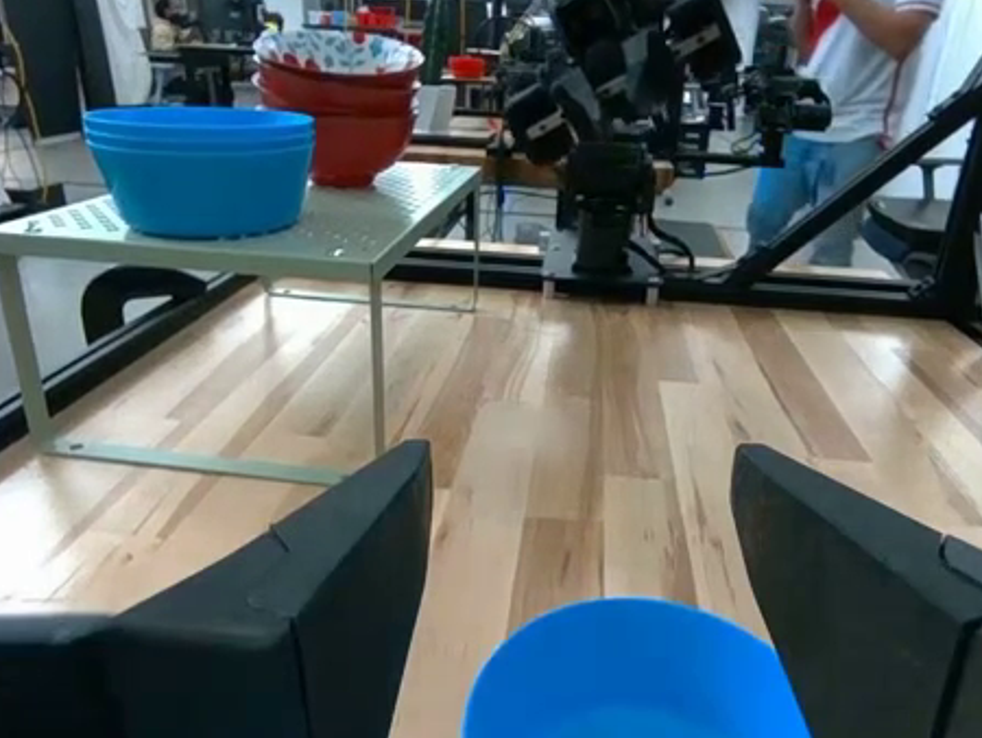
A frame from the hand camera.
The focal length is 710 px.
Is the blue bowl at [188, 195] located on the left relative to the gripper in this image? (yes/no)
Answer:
Yes
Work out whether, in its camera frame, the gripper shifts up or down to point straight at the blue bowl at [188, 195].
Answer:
Up
